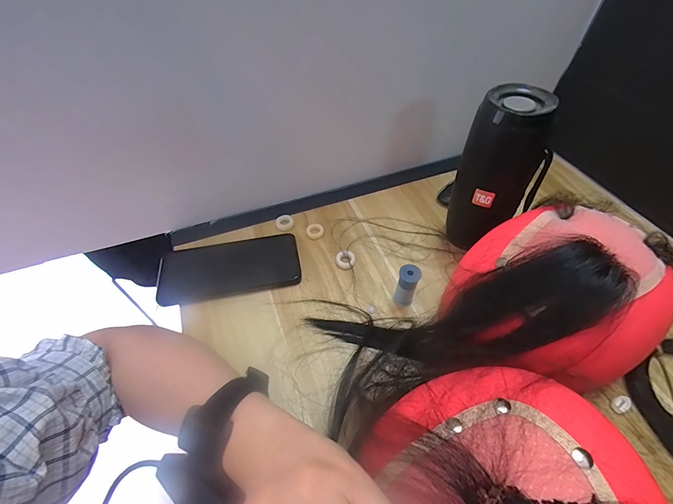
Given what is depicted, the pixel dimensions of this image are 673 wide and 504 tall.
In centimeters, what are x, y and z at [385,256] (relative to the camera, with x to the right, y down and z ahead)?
(6.0, 0.6, 40.0)

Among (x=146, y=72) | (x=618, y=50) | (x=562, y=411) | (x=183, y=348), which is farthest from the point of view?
(x=618, y=50)

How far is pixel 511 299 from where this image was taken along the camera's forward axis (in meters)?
0.256

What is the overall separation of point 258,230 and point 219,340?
15.4 cm

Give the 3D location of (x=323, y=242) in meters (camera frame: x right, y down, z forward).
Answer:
(-0.017, -0.012, 0.414)

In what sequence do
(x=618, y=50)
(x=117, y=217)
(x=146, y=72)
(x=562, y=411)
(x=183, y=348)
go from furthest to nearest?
(x=618, y=50) → (x=117, y=217) → (x=183, y=348) → (x=562, y=411) → (x=146, y=72)

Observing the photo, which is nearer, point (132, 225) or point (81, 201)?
point (81, 201)

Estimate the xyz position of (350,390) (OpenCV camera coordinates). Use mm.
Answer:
(11, 112, 260)

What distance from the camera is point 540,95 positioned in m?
0.287

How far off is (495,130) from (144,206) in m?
0.360

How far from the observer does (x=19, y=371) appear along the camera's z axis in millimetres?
219

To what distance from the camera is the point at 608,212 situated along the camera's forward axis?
10.92 inches

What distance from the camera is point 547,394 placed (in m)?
0.200

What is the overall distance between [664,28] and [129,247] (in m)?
0.872

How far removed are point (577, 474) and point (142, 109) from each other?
0.300 m

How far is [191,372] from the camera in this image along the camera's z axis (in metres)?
0.288

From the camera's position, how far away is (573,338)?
0.778 ft

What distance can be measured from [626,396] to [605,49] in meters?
0.461

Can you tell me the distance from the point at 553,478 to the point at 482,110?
0.283 meters

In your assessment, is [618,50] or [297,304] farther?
[618,50]

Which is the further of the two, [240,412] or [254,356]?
[254,356]

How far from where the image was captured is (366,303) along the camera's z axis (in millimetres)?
358

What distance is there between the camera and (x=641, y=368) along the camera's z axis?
308mm
